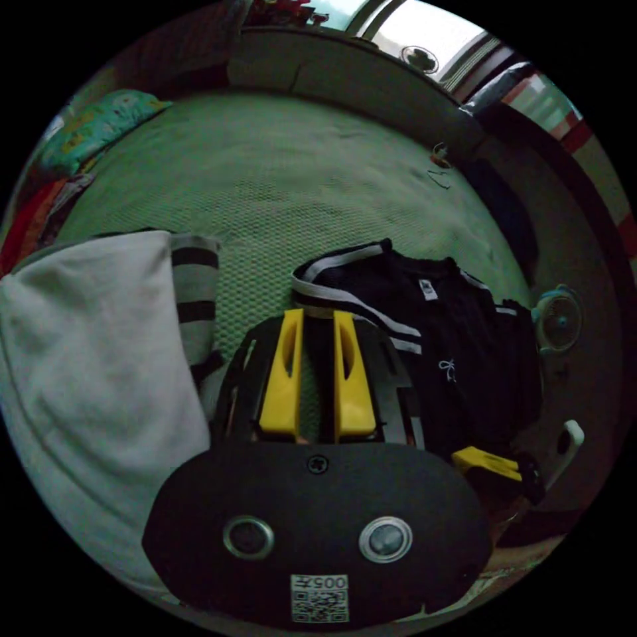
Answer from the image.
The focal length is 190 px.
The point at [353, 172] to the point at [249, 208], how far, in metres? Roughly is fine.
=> 0.36 metres.
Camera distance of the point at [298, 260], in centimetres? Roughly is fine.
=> 30 centimetres.
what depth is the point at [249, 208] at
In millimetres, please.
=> 294 millimetres.
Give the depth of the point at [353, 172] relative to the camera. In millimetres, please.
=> 441 millimetres.
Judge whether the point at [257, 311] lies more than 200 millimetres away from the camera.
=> Yes.
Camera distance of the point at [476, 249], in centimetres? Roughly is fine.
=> 57 centimetres.
